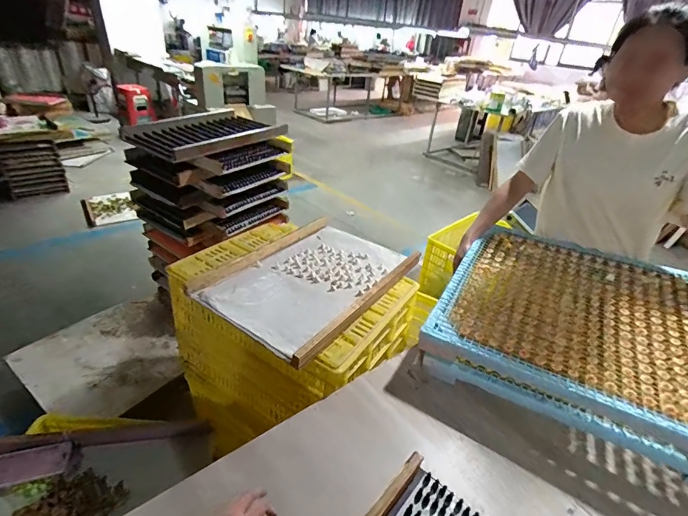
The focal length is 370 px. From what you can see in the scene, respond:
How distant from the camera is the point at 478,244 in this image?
3.678 feet

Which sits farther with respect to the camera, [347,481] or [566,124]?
[566,124]

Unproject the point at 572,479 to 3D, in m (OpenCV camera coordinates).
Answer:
(0.444, 0.432, 0.713)

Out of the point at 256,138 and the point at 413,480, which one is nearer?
the point at 413,480

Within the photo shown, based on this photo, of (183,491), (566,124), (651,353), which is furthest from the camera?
(566,124)

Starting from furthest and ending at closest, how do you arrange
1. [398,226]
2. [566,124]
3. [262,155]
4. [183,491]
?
1. [398,226]
2. [262,155]
3. [566,124]
4. [183,491]

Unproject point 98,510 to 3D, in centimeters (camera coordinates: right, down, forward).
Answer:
(-55.3, 56.8, 82.5)

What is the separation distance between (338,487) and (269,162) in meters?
1.180

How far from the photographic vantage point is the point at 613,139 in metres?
0.987

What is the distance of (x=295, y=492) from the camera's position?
659 millimetres

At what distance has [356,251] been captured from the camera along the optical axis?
3.883ft

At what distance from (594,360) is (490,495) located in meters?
0.361

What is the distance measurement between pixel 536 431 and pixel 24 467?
116.4 cm

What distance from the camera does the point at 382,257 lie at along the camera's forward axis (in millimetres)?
1160

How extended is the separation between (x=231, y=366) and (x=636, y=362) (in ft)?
3.320

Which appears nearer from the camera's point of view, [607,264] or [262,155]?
[607,264]

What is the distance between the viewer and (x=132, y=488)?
35.25 inches

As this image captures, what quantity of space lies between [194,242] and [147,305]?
51.8cm

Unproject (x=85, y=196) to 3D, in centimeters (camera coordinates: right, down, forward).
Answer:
(-161.5, -38.2, 229.5)

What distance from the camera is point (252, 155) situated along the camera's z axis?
1429 mm

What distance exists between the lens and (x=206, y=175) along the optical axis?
1.329m

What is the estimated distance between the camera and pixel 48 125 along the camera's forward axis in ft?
6.889

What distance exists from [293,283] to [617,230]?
945 mm
